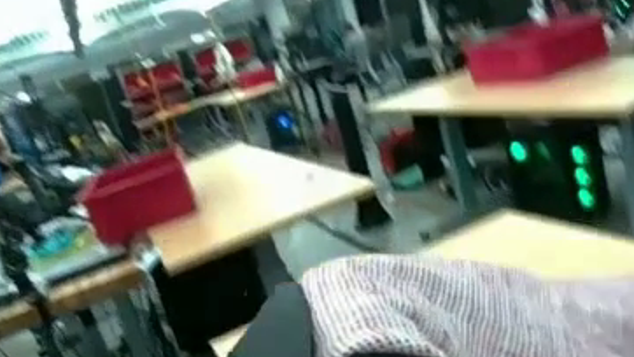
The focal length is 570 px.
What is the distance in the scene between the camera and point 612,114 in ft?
6.875

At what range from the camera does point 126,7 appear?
467.9 centimetres

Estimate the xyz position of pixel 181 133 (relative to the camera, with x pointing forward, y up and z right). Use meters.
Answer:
(4.789, 0.383, -1.174)

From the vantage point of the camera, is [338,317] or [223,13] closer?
[338,317]

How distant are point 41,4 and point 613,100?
4.067 meters

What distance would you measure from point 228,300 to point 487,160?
1.913 meters

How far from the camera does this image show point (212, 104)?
189.00 inches

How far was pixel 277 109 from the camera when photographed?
4.879 meters

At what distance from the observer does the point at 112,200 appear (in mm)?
1780

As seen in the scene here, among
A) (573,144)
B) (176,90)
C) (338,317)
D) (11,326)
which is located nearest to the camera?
(338,317)

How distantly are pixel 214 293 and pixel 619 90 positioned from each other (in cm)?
165.9

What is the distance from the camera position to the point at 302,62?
5.017 m

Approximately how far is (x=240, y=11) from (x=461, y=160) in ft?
8.741

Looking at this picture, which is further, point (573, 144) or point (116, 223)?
point (573, 144)

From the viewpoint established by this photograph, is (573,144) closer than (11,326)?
No

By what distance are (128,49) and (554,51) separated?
3.322m

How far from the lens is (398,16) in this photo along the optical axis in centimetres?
431.4

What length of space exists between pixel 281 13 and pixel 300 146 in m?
1.214

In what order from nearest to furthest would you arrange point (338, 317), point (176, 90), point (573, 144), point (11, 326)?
point (338, 317), point (11, 326), point (573, 144), point (176, 90)

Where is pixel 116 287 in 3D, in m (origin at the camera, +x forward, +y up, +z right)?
(1.603, -0.325, -0.597)

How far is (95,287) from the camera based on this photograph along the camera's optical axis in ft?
5.195

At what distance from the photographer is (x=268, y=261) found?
1.896 metres

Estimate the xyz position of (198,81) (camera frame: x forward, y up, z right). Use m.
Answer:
(4.873, 0.839, -1.035)
